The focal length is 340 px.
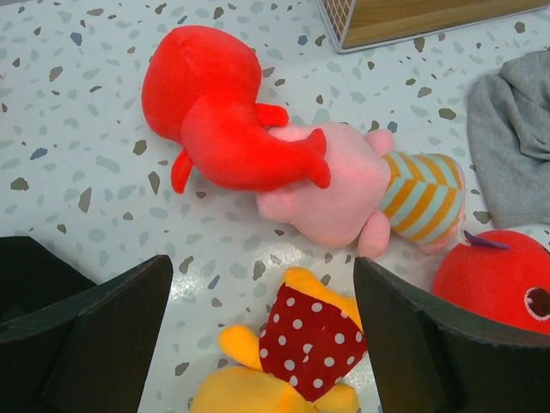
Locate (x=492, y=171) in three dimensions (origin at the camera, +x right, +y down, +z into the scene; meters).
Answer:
(0.237, -0.042, 0.370)

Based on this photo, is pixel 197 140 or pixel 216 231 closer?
pixel 197 140

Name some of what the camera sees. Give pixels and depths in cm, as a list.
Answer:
- pink toy (344,194): 27.8 cm

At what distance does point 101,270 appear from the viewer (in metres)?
0.333

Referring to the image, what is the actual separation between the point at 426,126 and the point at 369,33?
0.134 m

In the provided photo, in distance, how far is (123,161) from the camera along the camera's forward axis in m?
0.365

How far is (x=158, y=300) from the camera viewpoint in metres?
0.131

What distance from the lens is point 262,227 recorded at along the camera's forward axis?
0.350 metres

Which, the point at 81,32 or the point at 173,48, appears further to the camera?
the point at 81,32

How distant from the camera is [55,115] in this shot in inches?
14.86

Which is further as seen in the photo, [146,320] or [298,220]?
[298,220]

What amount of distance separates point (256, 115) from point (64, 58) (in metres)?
0.279

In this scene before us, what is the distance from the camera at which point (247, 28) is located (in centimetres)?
41.9

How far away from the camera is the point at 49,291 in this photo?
0.969ft

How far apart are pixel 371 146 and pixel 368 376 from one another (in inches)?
8.67

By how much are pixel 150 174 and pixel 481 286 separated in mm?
329

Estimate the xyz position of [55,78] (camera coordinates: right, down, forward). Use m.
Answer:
(-0.266, -0.154, 0.391)

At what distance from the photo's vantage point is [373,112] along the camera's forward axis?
392 millimetres
